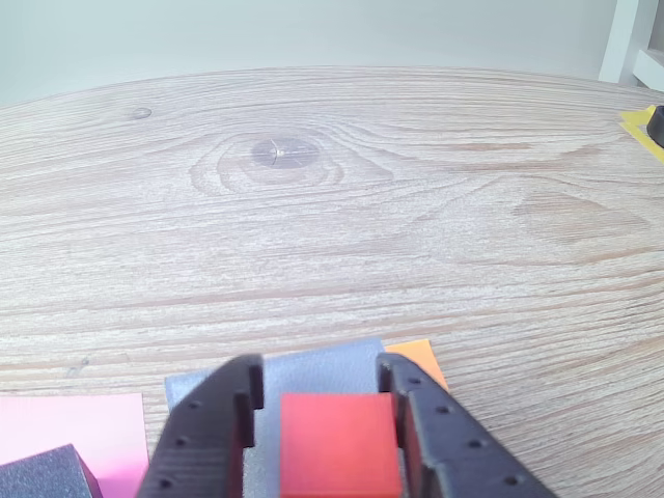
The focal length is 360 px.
If I'm looking through this camera, how far away is point column 163, row 449? No need to be exact. Tell me briefly.

The depth is 8 cm.

Can you tell how far point column 489, row 480 is from the camera? No need to be exact. Tell me briefly.

About 8 cm.

Range to point column 186, row 462? No need to be exact. Tell me briefly.

The depth is 8 cm.

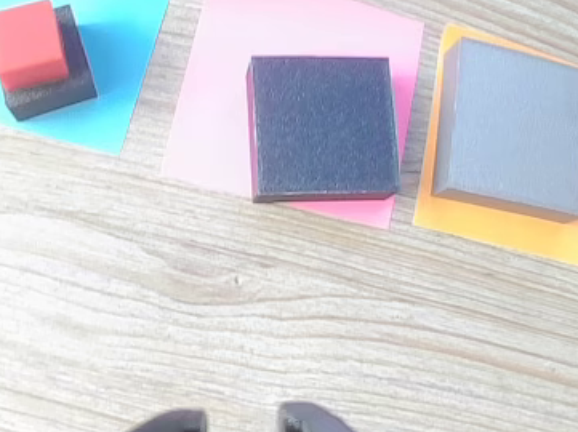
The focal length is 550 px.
If I'm looking through this camera, how far away is the smallest black block @ column 71, row 82? No need to be exact. Tell me briefly.

The depth is 30 cm.

Can you tell how far the tiny red cube @ column 24, row 39 is from the camera? No need to be exact. Tell me briefly.

About 28 cm.

Range to the grey block @ column 519, row 127? No need to be exact. Tell me briefly.

The depth is 34 cm.

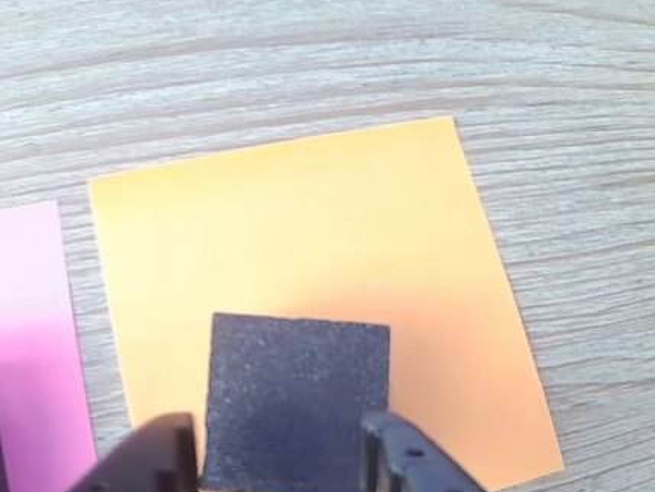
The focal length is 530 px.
If I'm looking through this camera, how far away is the orange paper square @ column 309, row 243? No need to be exact. Tell me briefly.

The depth is 20 cm.

Can you tell how far point column 551, row 307 is from the camera? No need to be exact. Tell me briefly.

About 21 cm.

Range to point column 154, row 248? No need to be exact. Tell me briefly.

The depth is 19 cm.

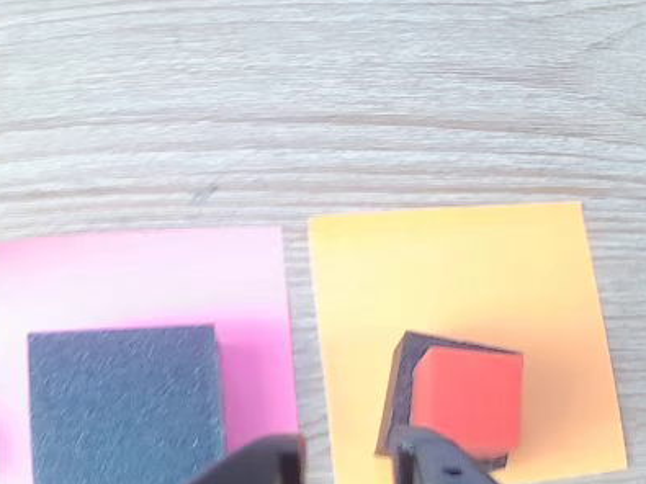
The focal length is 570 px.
If I'm looking through this camera, how far away is the red cube @ column 465, row 398? No need to be exact. Tell me briefly.

The depth is 24 cm.

Can you tell how far point column 540, row 286 is from the camera? No need to be exact. Tell me briefly.

About 30 cm.

Range to point column 175, row 241? No need to be exact. Tell me briefly.

The depth is 29 cm.

